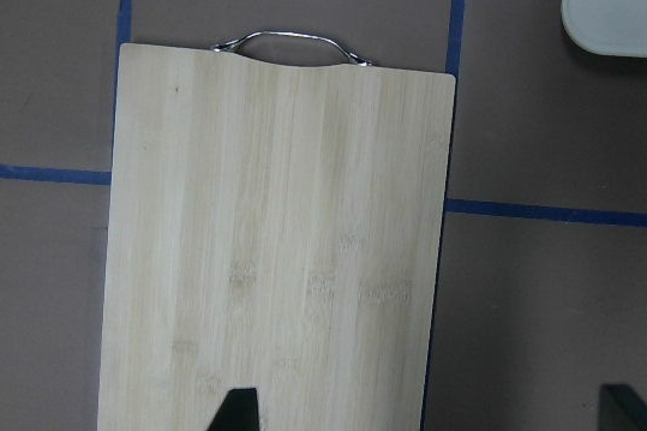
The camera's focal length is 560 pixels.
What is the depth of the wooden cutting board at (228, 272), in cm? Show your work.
Real span: about 24.1 cm
Edges: (106, 265), (434, 285)
Span in pixels = sqrt((434 - 106)^2 + (285 - 265)^2) = 329 px
Distance = focal length * real span / span in pixels = 560 * 24.1 / 329 = 41.0 cm
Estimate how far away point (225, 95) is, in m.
0.396
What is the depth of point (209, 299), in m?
0.407
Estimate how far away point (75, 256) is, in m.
0.414
